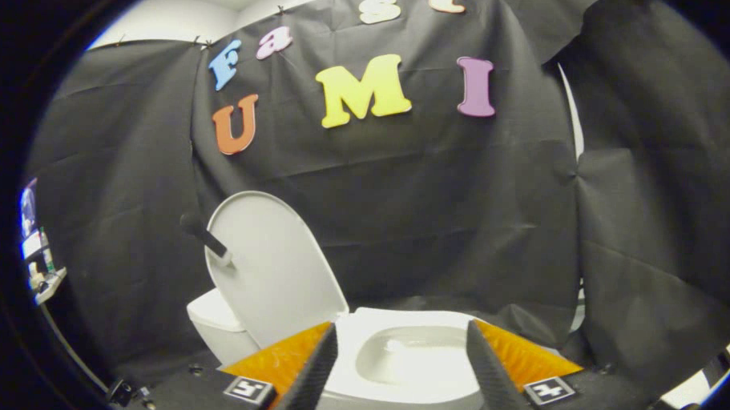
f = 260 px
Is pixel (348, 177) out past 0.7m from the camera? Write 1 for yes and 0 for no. 1
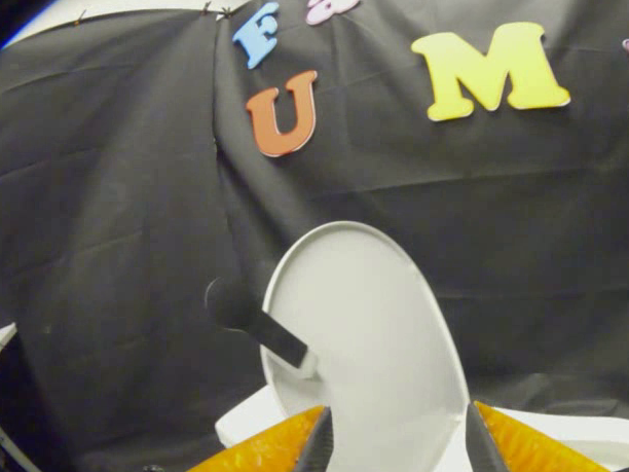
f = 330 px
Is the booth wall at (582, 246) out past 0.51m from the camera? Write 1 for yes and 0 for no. 1
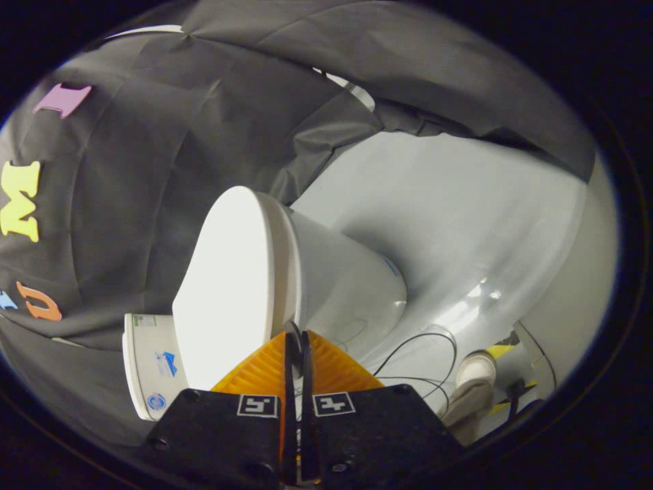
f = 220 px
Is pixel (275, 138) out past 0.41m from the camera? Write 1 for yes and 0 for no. 1
